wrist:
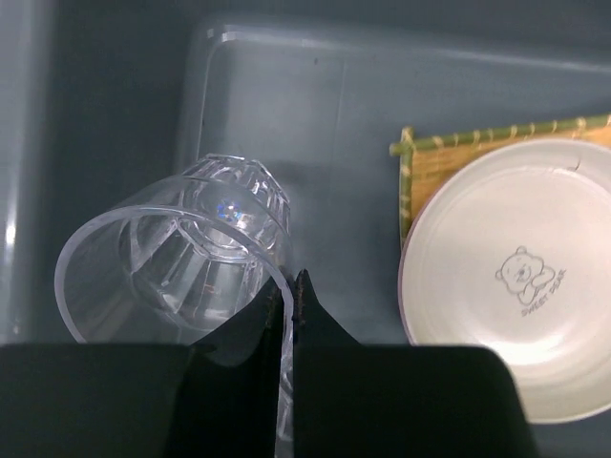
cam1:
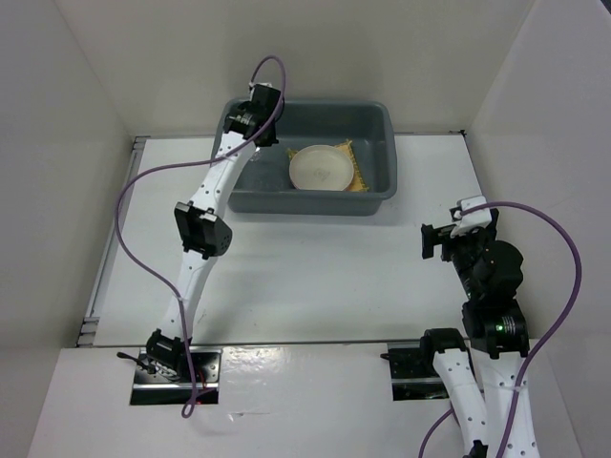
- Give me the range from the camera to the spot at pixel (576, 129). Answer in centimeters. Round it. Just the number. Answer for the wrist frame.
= 28
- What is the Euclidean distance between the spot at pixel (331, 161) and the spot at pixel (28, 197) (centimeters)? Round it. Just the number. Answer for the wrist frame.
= 20
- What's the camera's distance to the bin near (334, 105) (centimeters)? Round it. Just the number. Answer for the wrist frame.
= 30
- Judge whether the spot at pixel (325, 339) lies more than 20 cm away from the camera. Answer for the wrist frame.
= no
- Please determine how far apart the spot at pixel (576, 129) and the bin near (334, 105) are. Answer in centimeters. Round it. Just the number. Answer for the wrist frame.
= 19
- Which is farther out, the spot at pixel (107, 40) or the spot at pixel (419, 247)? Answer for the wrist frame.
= spot at pixel (419, 247)
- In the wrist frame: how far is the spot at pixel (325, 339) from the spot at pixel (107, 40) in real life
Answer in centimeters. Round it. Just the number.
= 22
